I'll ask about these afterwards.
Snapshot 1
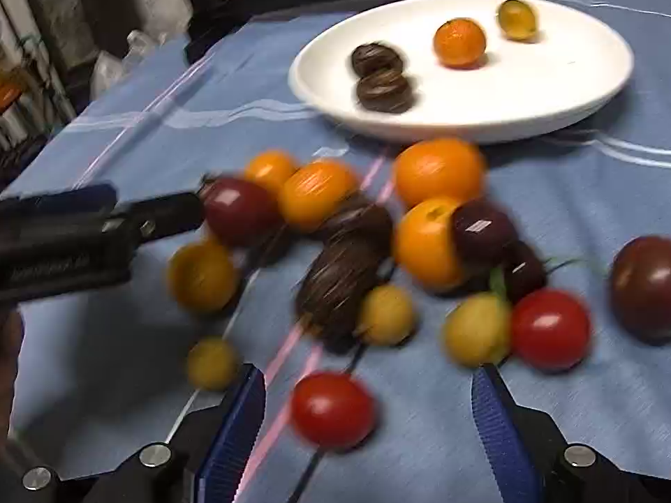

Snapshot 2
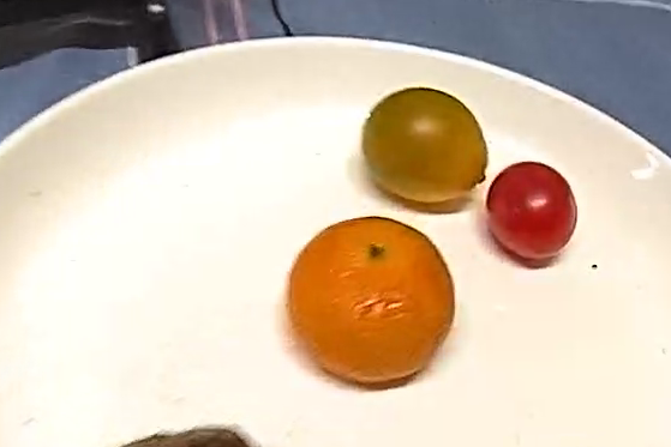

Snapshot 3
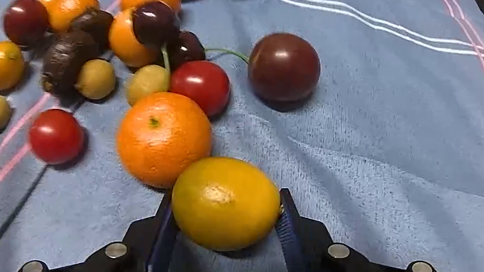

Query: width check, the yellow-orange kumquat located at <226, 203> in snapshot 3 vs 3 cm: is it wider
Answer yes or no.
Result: yes
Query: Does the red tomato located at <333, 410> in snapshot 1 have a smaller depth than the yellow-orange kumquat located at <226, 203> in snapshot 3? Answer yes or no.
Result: no
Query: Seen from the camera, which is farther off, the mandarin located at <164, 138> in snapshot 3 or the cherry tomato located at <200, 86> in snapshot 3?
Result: the cherry tomato
